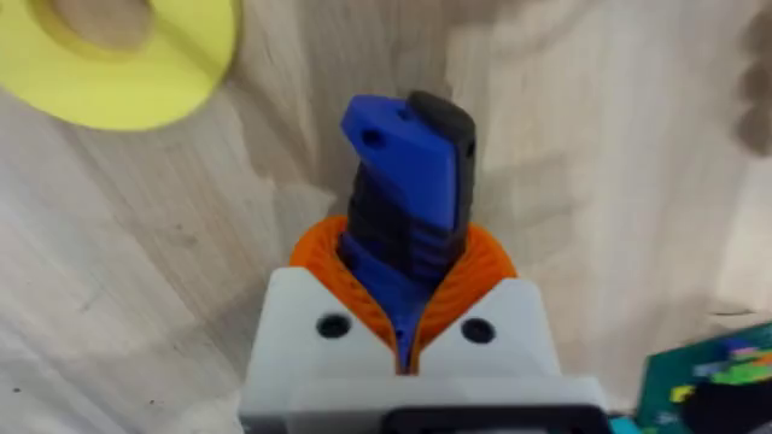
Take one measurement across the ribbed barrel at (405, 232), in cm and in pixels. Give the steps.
Actual span ≈ 4.7 cm
Endpoints: (344, 230), (467, 234)
Span in pixels = √((467 - 344)² + (234 - 230)²) = 123 px
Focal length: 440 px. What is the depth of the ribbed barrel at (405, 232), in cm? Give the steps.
Distance = focal length · actual span / span in pixels = 440 · 4.7 / 123 = 16.8 cm
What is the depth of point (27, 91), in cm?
15.6
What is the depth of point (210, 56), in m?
0.16
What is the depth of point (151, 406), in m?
0.29
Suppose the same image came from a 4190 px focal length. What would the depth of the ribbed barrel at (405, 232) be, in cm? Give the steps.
Distance = focal length · actual span / span in pixels = 4190 · 4.7 / 123 = 160.1 cm
